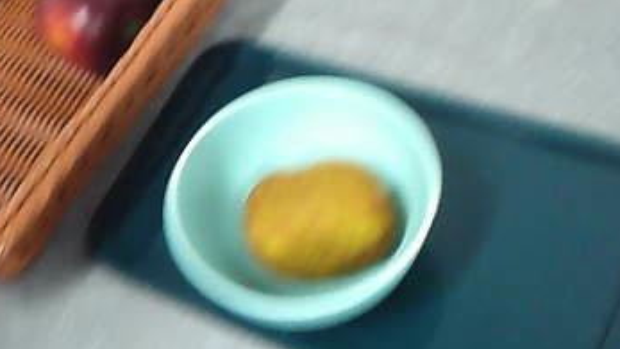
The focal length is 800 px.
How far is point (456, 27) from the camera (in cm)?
44.8
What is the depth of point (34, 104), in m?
0.48
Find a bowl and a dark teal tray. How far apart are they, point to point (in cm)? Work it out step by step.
Bowl: pixel (299, 122), depth ≈ 39.5 cm
Dark teal tray: pixel (510, 331), depth ≈ 36.2 cm
Offset in the image plane ≈ 13.5 cm
Depth offset = 39.5 - 36.2 = 3.3 cm
Distance = √(offset in the image plane² + depth offset²) = √(13.5² + 3.3²) = 13.9 cm
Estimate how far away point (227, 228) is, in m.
0.40
